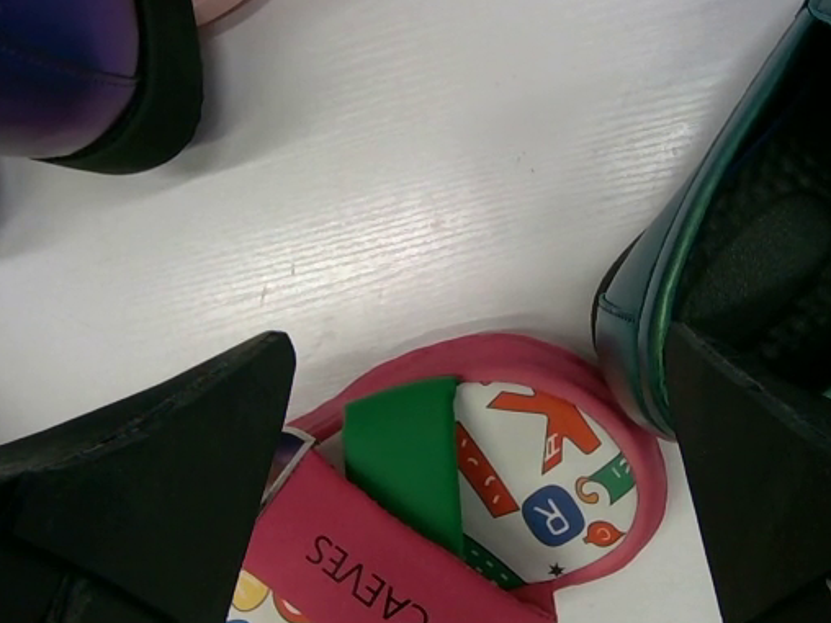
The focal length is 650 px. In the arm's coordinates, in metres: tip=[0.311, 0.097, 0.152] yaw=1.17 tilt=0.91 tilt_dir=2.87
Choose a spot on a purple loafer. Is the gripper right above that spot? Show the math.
Purple loafer: pixel (54, 8)
Spot straight below the gripper: (539, 312)
Gap right in the picture ≈ -0.141 m
Gap up in the picture ≈ 0.101 m
Picture right, in the arm's axes = (cos(yaw), sin(yaw)) = (cos(1.17), sin(1.17)) = (0.390, 0.921)
Picture up, in the arm's axes = (-sin(yaw), cos(yaw)) = (-0.921, 0.390)
Move = gap right × picture right + gap up × picture up = -0.141 × (0.390, 0.921) + 0.101 × (-0.921, 0.390) = (-0.148, -0.090) m
Target = tip + move = (0.311, 0.097) + (-0.148, -0.090) = (0.163, 0.007) m
Distance to move = √((-0.148)² + (-0.090)²) = 0.173 m
Lined up (within 0.02 m)? 0.173 ≥ 0.02, so no
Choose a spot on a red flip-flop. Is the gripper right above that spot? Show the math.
Red flip-flop: pixel (529, 501)
Spot straight below the gripper: (539, 312)
Gap right in the picture ≈ -0.001 m
Gap up in the picture ≈ -0.069 m
Picture right, in the arm's axes = (cos(yaw), sin(yaw)) = (cos(1.17), sin(1.17)) = (0.390, 0.921)
Picture up, in the arm's axes = (-sin(yaw), cos(yaw)) = (-0.921, 0.390)
Move = gap right × picture right + gap up × picture up = -0.001 × (0.390, 0.921) + (-0.069) × (-0.921, 0.390) = (0.063, -0.028) m
Target = tip + move = (0.311, 0.097) + (0.063, -0.028) = (0.374, 0.069) m
Distance to move = √(0.063² + (-0.028)²) = 0.069 m
Lined up (within 0.02 m)? 0.069 ≥ 0.02, so no
